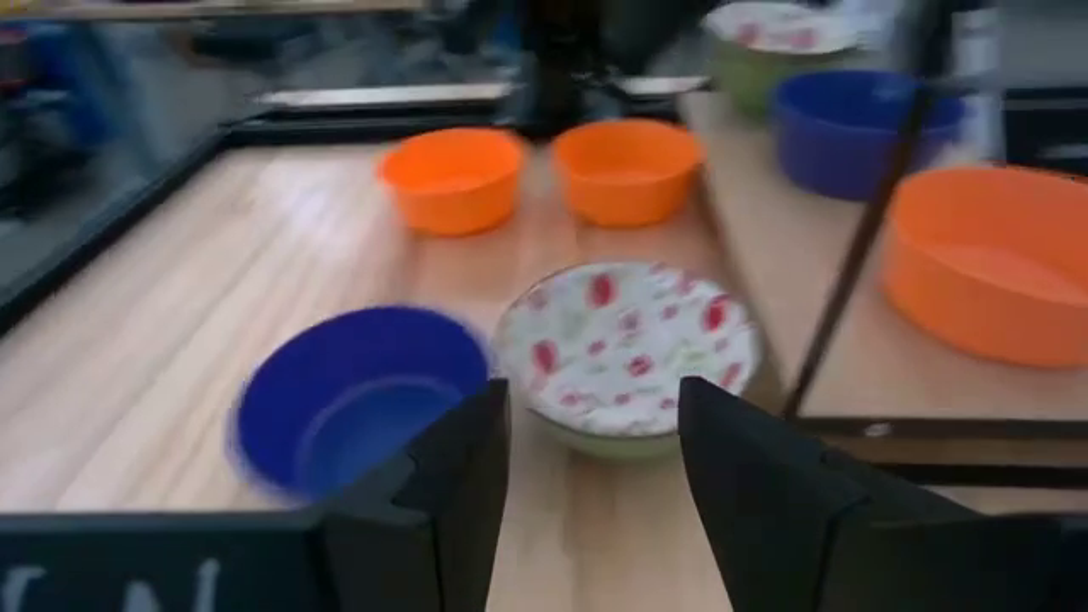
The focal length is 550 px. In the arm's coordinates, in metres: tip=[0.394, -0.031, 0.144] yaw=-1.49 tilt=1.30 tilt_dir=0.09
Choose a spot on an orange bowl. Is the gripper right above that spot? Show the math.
Orange bowl: pixel (988, 247)
Spot straight below the gripper: below the image
Offset right in the image ≈ 0.227 m
Offset up in the image ≈ 0.185 m
Image right, in the arm's axes = (cos(yaw), sin(yaw)) = (cos(-1.49), sin(-1.49)) = (0.081, -0.997)
Image up, in the arm's axes = (-sin(yaw), cos(yaw)) = (0.997, 0.081)
Move = offset right × image right + offset up × image up = 0.227 × (0.081, -0.997) + 0.185 × (0.997, 0.081) = (0.203, -0.211) m
New position = tip + move = (0.394, -0.031) + (0.203, -0.211) = (0.597, -0.242) m
Distance to move = √(0.203² + (-0.211)²) = 0.293 m
Lined up (within 0.02 m)? 0.293 ≥ 0.02, so no
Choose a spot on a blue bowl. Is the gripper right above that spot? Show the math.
Blue bowl: pixel (368, 376)
Spot straight below the gripper: below the image
Offset right in the image ≈ -0.117 m
Offset up in the image ≈ 0.152 m
Image right, in the arm's axes = (cos(yaw), sin(yaw)) = (cos(-1.49), sin(-1.49)) = (0.081, -0.997)
Image up, in the arm's axes = (-sin(yaw), cos(yaw)) = (0.997, 0.081)
Move = offset right × image right + offset up × image up = -0.117 × (0.081, -0.997) + 0.152 × (0.997, 0.081) = (0.142, 0.129) m
New position = tip + move = (0.394, -0.031) + (0.142, 0.129) = (0.536, 0.098) m
Distance to move = √(0.142² + 0.129²) = 0.192 m
Lined up (within 0.02 m)? 0.192 ≥ 0.02, so no
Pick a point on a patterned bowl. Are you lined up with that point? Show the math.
Patterned bowl: pixel (624, 325)
Spot straight below the gripper: below the image
Offset right in the image ≈ 0.028 m
Offset up in the image ≈ 0.171 m
Image right, in the arm's axes = (cos(yaw), sin(yaw)) = (cos(-1.49), sin(-1.49)) = (0.081, -0.997)
Image up, in the arm's axes = (-sin(yaw), cos(yaw)) = (0.997, 0.081)
Move = offset right × image right + offset up × image up = 0.028 × (0.081, -0.997) + 0.171 × (0.997, 0.081) = (0.173, -0.014) m
New position = tip + move = (0.394, -0.031) + (0.173, -0.014) = (0.567, -0.045) m
Distance to move = √(0.173² + (-0.014)²) = 0.174 m
Lined up (within 0.02 m)? 0.174 ≥ 0.02, so no
